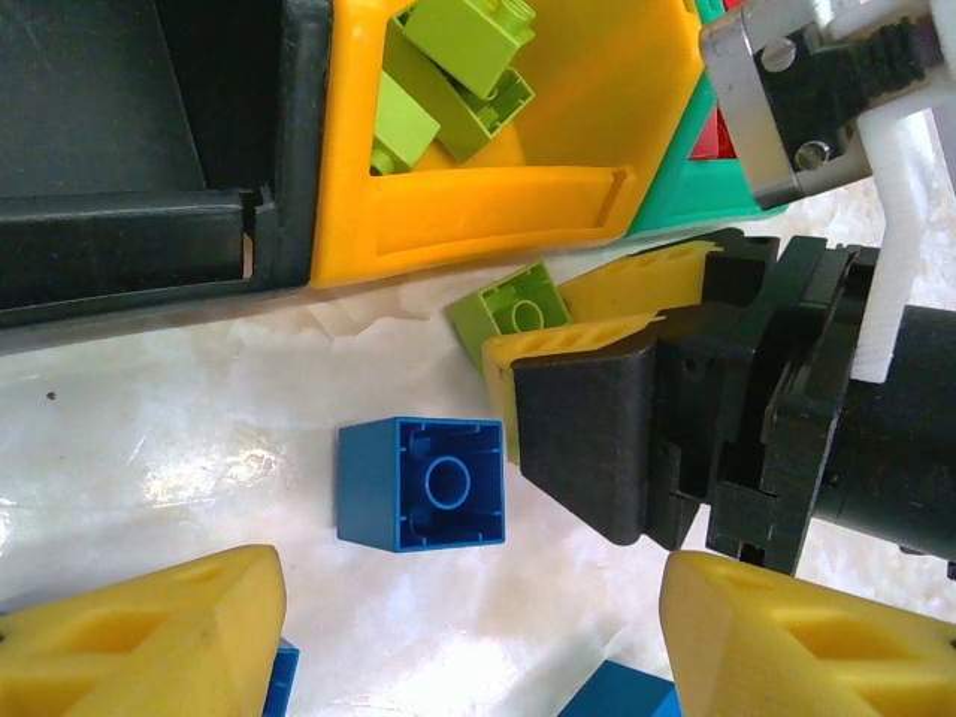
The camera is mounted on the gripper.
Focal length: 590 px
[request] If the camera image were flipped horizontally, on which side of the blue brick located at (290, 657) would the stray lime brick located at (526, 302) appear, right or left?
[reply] left
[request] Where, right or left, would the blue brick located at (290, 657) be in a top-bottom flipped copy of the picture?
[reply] left
